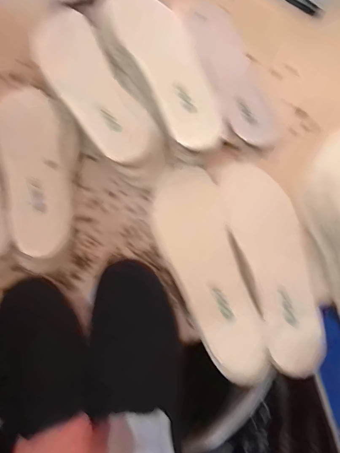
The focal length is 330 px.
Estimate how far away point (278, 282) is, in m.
0.390
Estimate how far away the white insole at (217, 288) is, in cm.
39.5
